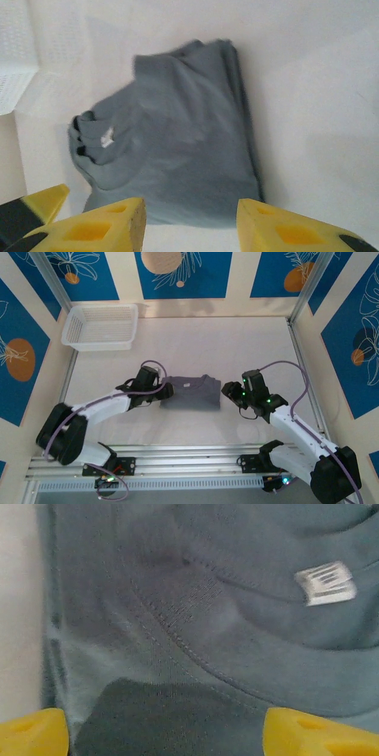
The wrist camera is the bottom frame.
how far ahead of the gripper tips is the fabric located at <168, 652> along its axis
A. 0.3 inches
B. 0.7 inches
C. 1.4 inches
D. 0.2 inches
C

